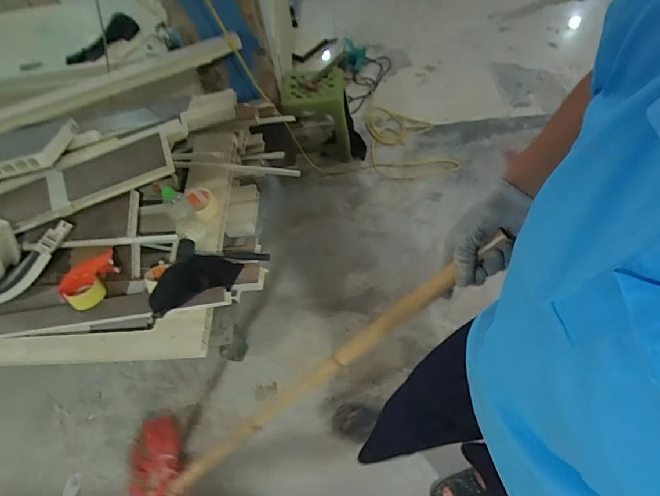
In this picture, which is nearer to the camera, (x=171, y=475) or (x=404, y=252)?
(x=171, y=475)

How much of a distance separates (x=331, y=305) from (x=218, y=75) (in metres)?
0.969

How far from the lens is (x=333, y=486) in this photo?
114.2 centimetres

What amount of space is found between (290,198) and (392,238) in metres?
0.422

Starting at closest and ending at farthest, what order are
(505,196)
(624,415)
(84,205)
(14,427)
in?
1. (624,415)
2. (505,196)
3. (84,205)
4. (14,427)

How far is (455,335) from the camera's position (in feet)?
2.380

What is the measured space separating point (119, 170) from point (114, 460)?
2.914 ft

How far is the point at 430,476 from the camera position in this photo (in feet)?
3.692

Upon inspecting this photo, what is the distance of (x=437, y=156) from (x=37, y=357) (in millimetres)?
1539

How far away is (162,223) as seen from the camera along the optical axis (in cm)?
124.8

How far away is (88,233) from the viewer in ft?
3.557

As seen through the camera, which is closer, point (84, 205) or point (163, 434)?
point (84, 205)

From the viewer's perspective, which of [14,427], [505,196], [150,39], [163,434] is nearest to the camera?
[505,196]

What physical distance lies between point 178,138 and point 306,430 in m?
0.956

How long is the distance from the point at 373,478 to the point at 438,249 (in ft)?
2.677

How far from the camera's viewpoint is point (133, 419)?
1.292m

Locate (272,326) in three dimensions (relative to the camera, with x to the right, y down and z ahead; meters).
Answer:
(-0.204, 0.278, 1.404)

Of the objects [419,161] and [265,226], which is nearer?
[265,226]

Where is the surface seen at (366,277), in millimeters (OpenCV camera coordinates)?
(139, 112, 1526)

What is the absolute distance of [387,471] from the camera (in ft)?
3.763

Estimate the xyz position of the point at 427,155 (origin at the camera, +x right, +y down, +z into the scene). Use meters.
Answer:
(0.416, -0.391, 1.690)

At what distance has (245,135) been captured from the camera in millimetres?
1348

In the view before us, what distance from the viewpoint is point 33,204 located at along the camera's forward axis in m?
1.031
